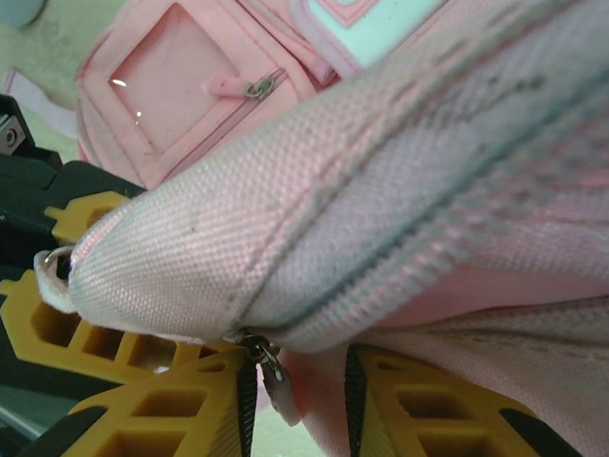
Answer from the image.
Measure the straight-line distance from the surface at (294,385) to the surface at (20,183). Answer in a sentence.
From the surface at (294,385) to the surface at (20,183) it is 0.093 m.
Identify the one closer to the camera: the surface at (127,407) or the surface at (348,377). Answer in a sentence.
From the camera's viewpoint, the closer of the surface at (127,407) and the surface at (348,377) is the surface at (127,407).
Report the point-to-point distance between the surface at (467,375) and the surface at (127,414). Answer in a sentence.
The surface at (467,375) and the surface at (127,414) sit about 0.066 m from each other.
Range to the surface at (467,375)? Answer in a sentence.
The camera sees the surface at (467,375) at a depth of 0.079 m.
Estimate the camera's range to the surface at (127,414). Answer in a sentence.
The camera sees the surface at (127,414) at a depth of 0.062 m.
Distance of the surface at (294,385) from the lens? Answer in a sentence.
The distance between the lens and the surface at (294,385) is 0.099 m.
Camera-to-surface at (20,183) range? Answer in a sentence.
Seen from the camera, the surface at (20,183) lies at a depth of 0.104 m.
